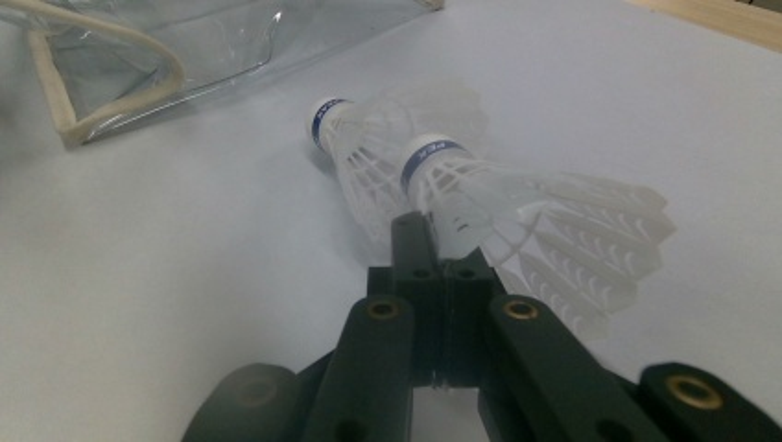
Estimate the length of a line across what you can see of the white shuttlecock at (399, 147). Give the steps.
Physical span ~ 6.5 cm
Edge pixels: (340, 179), (478, 105)
Span in pixels = sqrt((478 - 340)**2 + (179 - 105)**2) = 157 px
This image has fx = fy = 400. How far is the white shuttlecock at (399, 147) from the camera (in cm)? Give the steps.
Distance from the camera = focal length * physical span / span in pixels = 400 * 6.5 / 157 = 16.6 cm
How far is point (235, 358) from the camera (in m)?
0.134
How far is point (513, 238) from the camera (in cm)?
12.2
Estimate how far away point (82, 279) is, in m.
0.158
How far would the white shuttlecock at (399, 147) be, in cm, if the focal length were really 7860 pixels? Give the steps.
Distance from the camera = focal length * physical span / span in pixels = 7860 * 6.5 / 157 = 325.4 cm
